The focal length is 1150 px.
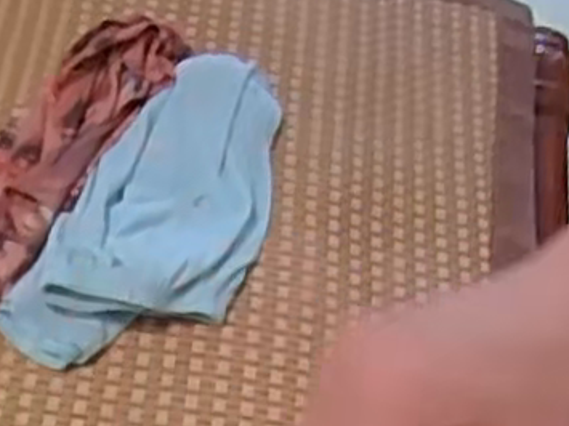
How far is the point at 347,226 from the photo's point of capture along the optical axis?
0.914 meters

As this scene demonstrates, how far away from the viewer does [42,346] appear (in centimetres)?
79.0

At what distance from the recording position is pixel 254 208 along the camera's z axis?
0.883 m

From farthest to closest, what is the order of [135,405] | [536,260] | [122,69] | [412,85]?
[412,85] > [122,69] > [135,405] > [536,260]

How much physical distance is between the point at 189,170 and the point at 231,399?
198 mm

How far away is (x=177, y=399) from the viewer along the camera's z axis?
78.4 cm

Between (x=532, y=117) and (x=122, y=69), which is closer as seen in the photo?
(x=122, y=69)

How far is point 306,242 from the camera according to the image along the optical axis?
2.923ft

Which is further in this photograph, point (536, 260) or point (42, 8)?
point (42, 8)

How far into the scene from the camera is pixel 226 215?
871 mm

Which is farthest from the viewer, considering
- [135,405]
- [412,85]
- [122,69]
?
[412,85]

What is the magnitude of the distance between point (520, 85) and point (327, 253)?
0.306m

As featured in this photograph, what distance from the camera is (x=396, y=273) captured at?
0.898 meters

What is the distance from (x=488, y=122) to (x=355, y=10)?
15.9cm

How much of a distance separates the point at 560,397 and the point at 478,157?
2.448ft

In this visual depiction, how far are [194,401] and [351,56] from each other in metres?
0.388

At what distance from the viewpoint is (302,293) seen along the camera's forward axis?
2.791 ft

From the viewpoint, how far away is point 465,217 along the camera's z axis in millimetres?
959

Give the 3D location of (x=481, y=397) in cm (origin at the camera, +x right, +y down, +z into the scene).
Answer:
(4.8, 4.5, 27.8)

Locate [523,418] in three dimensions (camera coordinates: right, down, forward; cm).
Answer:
(5.8, 5.0, 27.6)

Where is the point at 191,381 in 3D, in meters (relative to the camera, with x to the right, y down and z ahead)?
(-0.065, 0.118, 0.794)

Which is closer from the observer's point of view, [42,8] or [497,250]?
[497,250]

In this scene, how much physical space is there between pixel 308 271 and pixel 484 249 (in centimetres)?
16.2
